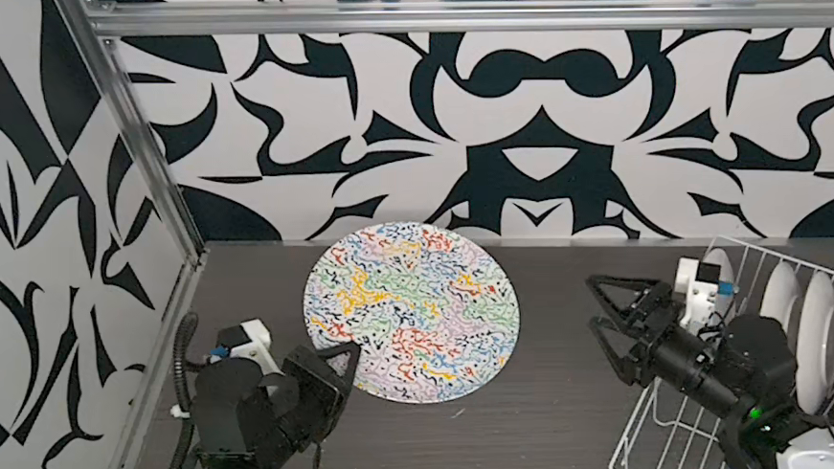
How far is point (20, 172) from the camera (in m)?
0.859
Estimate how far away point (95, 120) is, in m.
1.012
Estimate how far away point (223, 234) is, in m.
1.269
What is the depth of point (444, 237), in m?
0.934
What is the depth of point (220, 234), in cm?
127.0
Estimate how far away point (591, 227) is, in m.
1.257
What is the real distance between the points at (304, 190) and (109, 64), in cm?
32.5
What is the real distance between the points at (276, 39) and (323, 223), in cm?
33.6
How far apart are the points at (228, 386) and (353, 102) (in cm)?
60.3
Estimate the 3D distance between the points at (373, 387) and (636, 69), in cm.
60.6
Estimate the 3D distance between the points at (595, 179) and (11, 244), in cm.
80.9
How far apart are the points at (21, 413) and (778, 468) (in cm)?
84.1
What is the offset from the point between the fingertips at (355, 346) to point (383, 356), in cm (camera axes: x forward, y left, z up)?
0.3, -3.1, -1.2
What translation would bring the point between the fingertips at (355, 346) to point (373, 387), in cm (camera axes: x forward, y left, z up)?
-2.4, -2.5, -4.4
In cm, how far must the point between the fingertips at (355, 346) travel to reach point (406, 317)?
7.2
